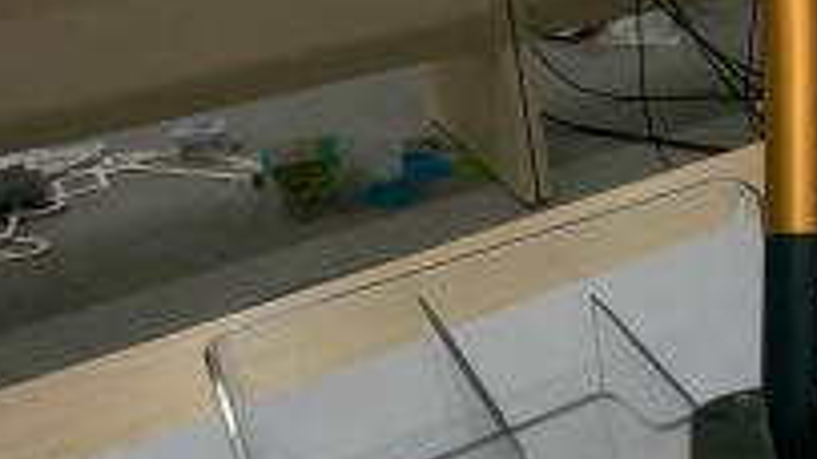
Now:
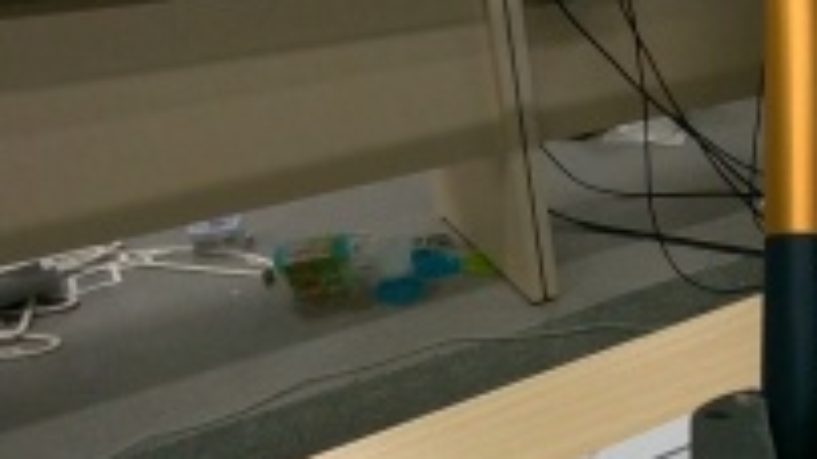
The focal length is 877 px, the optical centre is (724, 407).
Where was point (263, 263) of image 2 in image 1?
[251, 167]
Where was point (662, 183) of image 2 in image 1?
[657, 86]
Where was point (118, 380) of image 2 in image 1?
[111, 282]
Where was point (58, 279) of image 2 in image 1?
[43, 183]
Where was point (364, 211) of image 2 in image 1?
[352, 114]
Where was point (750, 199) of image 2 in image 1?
[749, 104]
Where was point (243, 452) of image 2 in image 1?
hidden
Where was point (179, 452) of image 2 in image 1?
hidden
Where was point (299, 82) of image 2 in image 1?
out of view
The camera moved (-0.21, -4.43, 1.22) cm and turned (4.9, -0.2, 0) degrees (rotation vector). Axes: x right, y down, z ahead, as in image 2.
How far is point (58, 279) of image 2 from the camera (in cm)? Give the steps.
In image 1: (43, 183)
Lens distortion: too large to triangulate
Estimated depth ≈ 195.6 cm
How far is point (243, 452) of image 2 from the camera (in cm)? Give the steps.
In image 1: hidden, so can't triangulate
Estimated depth ≈ 149.1 cm
